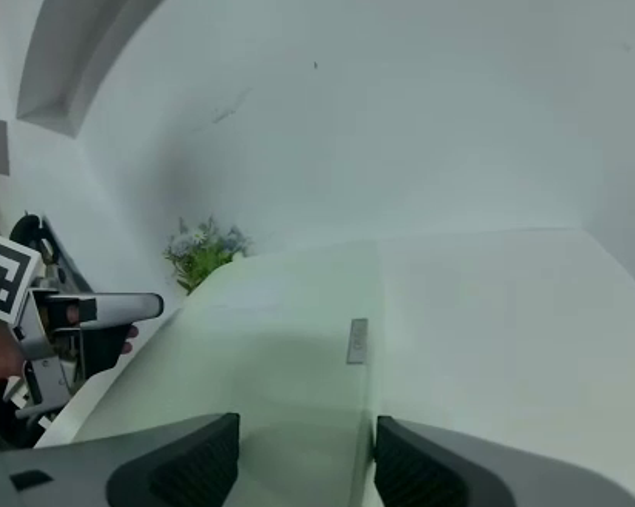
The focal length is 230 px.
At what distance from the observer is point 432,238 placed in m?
0.343

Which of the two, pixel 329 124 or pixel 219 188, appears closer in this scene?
pixel 329 124

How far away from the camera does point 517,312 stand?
188 mm

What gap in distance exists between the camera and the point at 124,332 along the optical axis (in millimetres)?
174

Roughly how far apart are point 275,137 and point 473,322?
37.1cm

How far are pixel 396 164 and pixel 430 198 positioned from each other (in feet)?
0.223

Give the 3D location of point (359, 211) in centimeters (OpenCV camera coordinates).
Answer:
(6.7, -6.7, 37.5)

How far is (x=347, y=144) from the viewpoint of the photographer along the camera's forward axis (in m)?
0.333

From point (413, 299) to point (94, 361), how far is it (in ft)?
1.142

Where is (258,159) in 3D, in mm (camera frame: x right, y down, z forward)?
(-99, -163, 391)

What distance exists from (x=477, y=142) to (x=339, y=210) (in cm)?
22.1

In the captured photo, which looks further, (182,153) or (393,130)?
(182,153)

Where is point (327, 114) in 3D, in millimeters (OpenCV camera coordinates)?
(15, -200, 323)

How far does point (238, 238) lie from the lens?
0.484 meters

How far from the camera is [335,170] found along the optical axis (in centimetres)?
35.8

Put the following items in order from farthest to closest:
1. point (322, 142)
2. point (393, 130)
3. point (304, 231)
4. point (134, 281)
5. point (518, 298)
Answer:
point (134, 281)
point (304, 231)
point (322, 142)
point (393, 130)
point (518, 298)

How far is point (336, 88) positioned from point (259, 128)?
13.5 cm

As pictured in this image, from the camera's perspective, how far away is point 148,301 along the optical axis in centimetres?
17.6

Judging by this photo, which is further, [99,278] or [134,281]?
[134,281]

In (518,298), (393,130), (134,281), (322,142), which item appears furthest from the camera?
(134,281)

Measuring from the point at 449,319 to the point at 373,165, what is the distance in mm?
233

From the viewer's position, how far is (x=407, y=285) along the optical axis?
27.6 cm

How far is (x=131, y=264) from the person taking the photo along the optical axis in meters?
0.661
